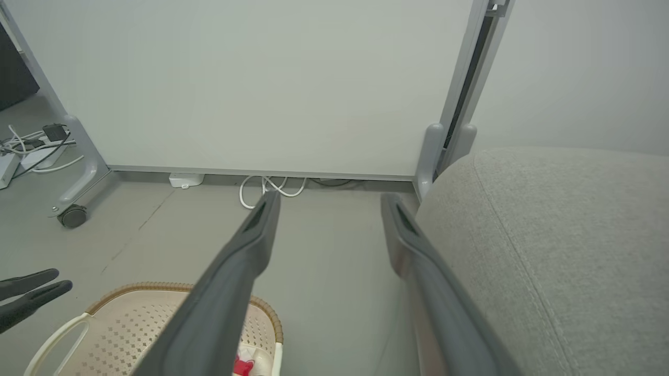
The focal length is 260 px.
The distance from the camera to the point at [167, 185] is 80.0 centimetres.
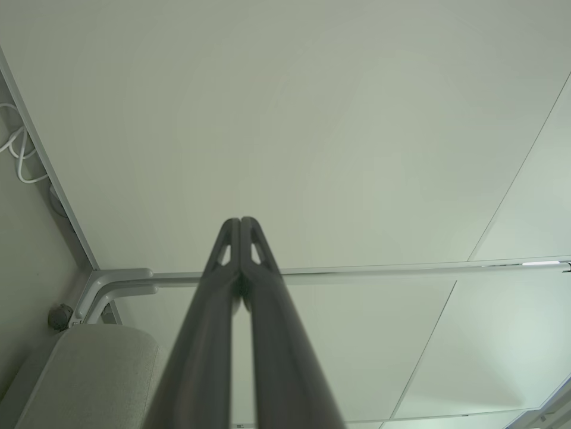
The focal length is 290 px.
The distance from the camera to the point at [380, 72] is 61.7 centimetres.
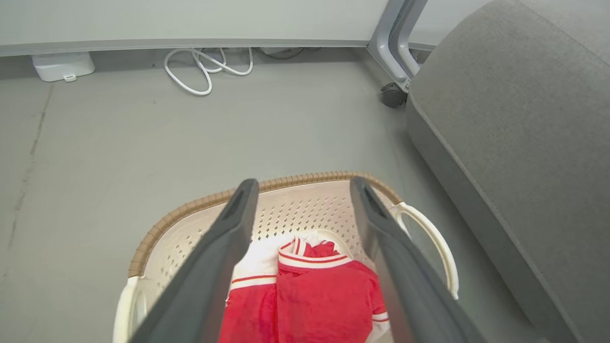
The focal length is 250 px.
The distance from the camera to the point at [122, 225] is 36.4 centimetres.
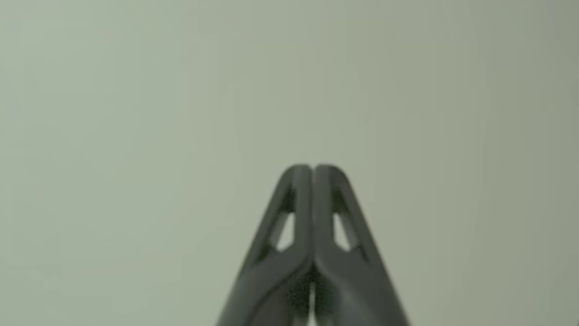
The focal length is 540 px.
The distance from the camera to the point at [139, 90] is 75.1 centimetres.
